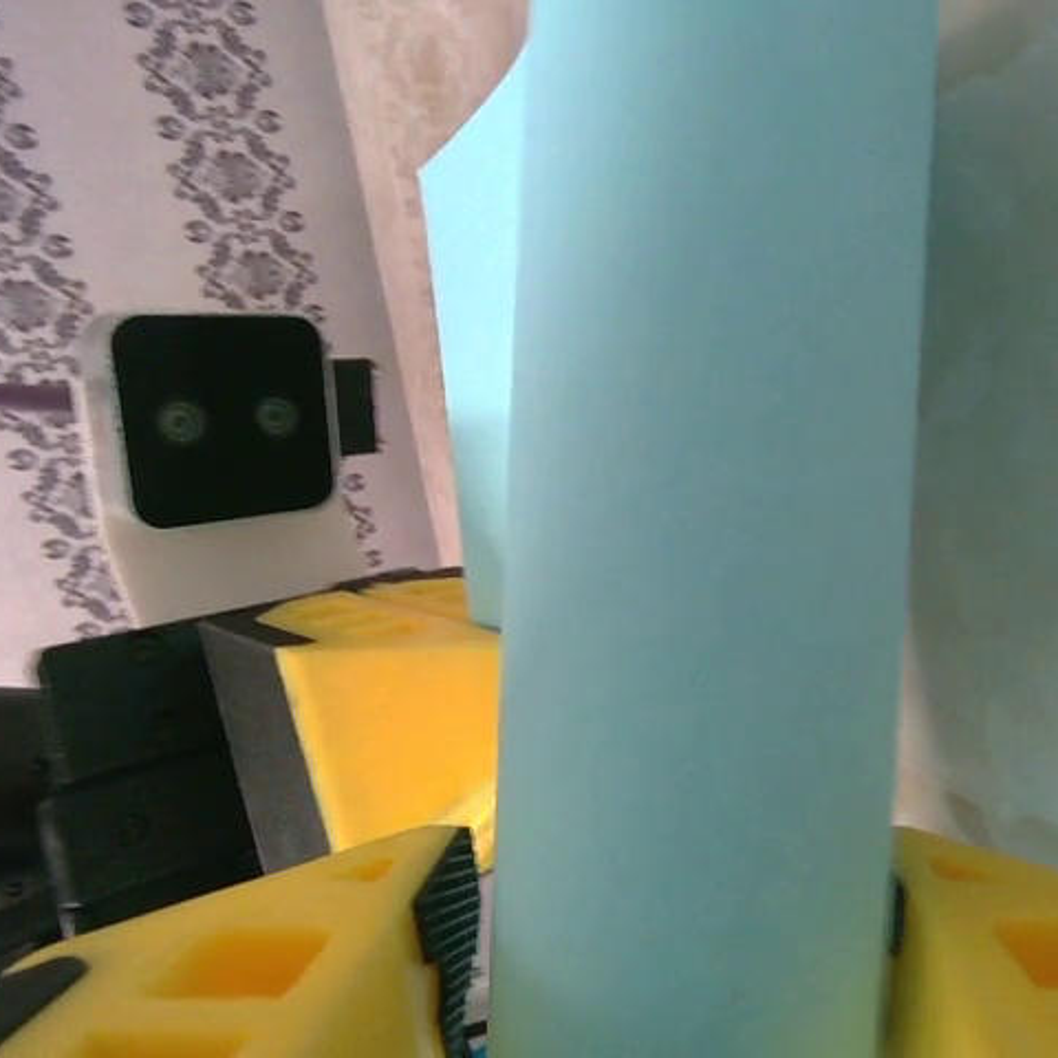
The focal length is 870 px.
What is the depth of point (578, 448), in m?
0.069
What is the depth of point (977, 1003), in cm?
6.0
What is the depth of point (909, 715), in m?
0.152
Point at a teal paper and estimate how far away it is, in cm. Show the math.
Position in the image: (728, 153)
Opposite edges: (509, 520), (908, 536)
Apparent span = √((908 − 509)² + (536 − 520)²) = 399 px
Actual span ≈ 3.3 cm
Distance = focal length × actual span / apparent span = 870 × 3.3 / 399 = 7.2 cm
